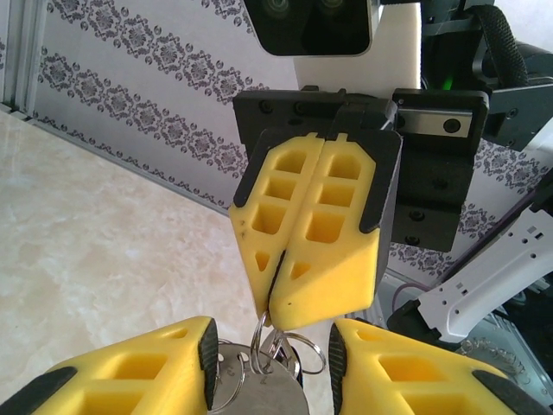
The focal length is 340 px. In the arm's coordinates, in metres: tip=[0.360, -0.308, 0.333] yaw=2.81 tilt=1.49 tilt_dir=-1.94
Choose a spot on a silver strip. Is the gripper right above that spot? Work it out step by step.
Silver strip: pixel (427, 121)
Spot straight below the gripper: below the image
Gap right in the image ~ 0.036 m
Gap up in the image ~ 0.070 m
Image right, in the arm's axes = (cos(yaw), sin(yaw)) = (cos(2.81), sin(2.81)) = (-0.946, 0.326)
Image up, in the arm's axes = (-sin(yaw), cos(yaw)) = (-0.326, -0.946)
Move = gap right * image right + gap up * image up = 0.036 * (-0.946, 0.326) + 0.070 * (-0.326, -0.946) = (-0.057, -0.054) m
Target = tip + move = (0.360, -0.308) + (-0.057, -0.054) = (0.303, -0.362) m
Length of the move = sqrt((-0.057)**2 + (-0.054)**2) = 0.079 m
Lined up (within 0.02 m)? 0.079 >= 0.02, so no
